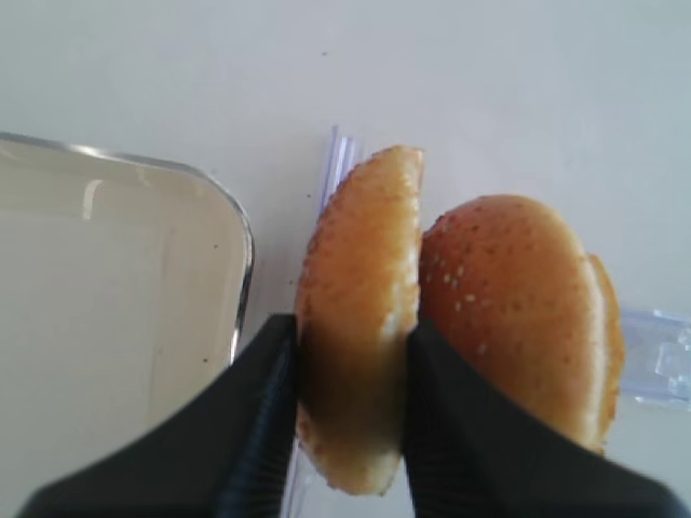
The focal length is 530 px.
**Please report the distance between the lens and the spot at 255,423. I need it in millimetres.**
75

**Are the camera and the spot at 662,149 separated by more than 130 millimetres?**
yes

**Given the spot at 161,105 and the spot at 211,453, return the one closer to the camera.**
spot at 211,453

**So how far is the spot at 161,105 from the spot at 662,149? I need it in millimetres.**
192

**i need the depth for the spot at 40,24
I need it in millimetres.**
187

**please estimate depth for the spot at 124,405
I need it in millimetres.**
201

**Depth reading at the spot at 25,264? I need it in millimetres.**
194

